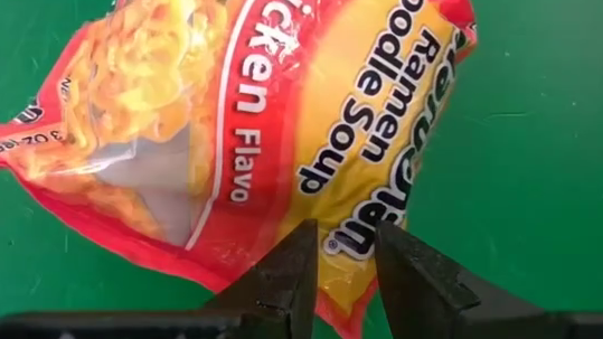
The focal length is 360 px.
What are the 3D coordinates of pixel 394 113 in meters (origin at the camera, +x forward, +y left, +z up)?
(0.096, -0.025, 0.015)

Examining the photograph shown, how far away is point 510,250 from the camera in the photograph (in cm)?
13.2

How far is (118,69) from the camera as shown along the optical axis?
9.1 cm

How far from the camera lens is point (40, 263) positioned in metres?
0.109

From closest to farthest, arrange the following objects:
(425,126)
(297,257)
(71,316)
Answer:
(71,316) < (297,257) < (425,126)

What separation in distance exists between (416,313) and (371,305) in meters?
0.051

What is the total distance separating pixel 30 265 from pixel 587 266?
0.633 feet

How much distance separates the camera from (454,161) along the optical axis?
13.5 centimetres

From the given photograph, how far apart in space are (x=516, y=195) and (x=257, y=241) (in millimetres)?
102

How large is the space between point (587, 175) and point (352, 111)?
116 mm

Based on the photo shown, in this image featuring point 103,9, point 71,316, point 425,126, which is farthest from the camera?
point 103,9

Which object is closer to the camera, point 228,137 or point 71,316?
point 71,316

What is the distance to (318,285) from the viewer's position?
10.3cm

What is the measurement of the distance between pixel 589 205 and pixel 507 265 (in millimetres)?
46

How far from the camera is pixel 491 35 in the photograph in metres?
0.148

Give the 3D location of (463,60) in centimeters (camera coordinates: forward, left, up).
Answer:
(14.3, -6.5, 4.4)

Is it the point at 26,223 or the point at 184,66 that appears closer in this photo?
the point at 184,66

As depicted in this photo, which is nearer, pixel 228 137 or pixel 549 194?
pixel 228 137

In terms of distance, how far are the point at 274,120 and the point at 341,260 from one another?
44 mm

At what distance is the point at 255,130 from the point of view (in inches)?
3.56

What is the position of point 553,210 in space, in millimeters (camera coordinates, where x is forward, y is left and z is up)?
(137, -99, -16)

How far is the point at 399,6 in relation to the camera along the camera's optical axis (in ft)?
0.309

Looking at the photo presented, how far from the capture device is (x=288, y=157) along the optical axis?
3.67 inches
